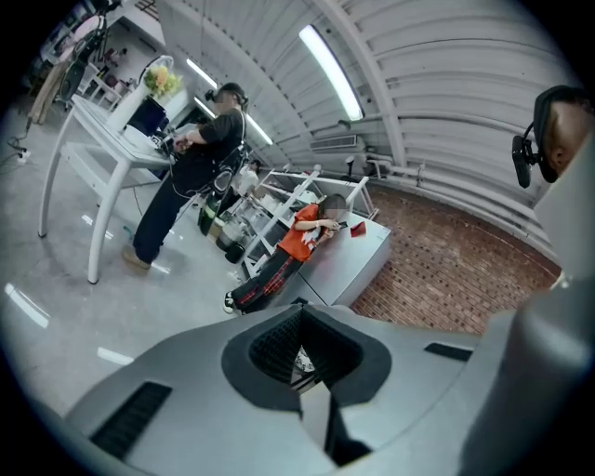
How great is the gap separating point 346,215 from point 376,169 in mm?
1281

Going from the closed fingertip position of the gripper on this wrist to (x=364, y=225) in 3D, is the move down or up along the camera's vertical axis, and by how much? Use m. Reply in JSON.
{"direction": "up", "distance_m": 0.157}

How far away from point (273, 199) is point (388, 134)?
7.586ft

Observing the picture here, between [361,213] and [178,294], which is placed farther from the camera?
[361,213]

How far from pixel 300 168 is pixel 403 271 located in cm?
440.5

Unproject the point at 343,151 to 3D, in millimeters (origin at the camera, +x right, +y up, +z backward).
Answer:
(810, 1556, -2289)

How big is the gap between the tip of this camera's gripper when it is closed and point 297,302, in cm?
101.4

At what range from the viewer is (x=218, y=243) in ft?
7.09

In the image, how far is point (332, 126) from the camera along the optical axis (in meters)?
2.27

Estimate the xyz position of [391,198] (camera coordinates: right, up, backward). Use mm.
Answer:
(1467, 595, -1962)

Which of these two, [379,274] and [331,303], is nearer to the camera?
[331,303]

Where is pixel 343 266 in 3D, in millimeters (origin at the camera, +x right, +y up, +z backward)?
(404, -277, -1235)

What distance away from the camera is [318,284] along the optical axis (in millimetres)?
1280

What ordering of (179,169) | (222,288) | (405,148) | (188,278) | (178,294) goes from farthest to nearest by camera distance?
(405,148) > (222,288) > (188,278) > (178,294) > (179,169)

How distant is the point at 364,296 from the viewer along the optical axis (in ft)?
4.99

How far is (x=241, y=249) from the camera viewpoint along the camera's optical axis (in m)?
2.17

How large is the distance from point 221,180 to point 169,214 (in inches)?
18.55

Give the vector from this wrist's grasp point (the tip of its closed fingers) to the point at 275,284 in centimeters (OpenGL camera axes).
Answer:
(-22.6, -39.4, -115.1)

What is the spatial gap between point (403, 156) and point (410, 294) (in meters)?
1.92

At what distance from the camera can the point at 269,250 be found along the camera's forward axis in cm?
197.3

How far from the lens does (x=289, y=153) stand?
14.318 feet

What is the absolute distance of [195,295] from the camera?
1.04m

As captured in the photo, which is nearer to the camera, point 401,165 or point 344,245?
point 344,245

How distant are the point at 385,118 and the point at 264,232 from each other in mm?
2370

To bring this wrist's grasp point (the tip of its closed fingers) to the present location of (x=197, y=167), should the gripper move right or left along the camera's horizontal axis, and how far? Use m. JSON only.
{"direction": "left", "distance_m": 0.656}

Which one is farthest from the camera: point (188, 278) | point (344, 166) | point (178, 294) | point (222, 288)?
point (344, 166)

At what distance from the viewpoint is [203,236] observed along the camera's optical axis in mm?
2014
